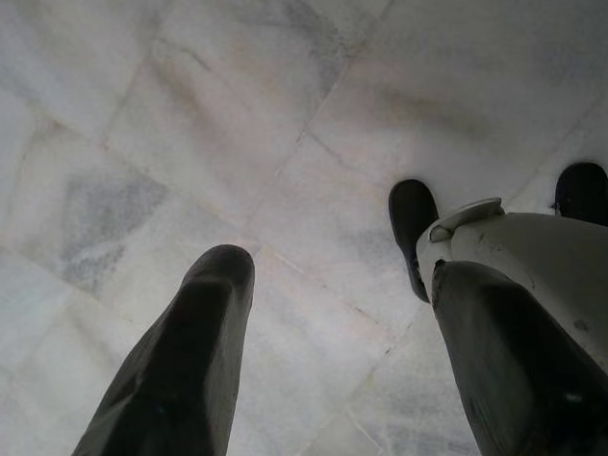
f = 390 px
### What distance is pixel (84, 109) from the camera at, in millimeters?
Around 657mm.

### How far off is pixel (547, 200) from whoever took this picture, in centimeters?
That's 58.3cm.

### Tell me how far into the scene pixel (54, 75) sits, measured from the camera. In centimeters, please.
65.5cm from the camera.

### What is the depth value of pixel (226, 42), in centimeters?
61.0cm.

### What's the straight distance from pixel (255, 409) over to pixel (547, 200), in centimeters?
About 59.4cm.

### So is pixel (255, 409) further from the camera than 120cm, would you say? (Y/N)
N

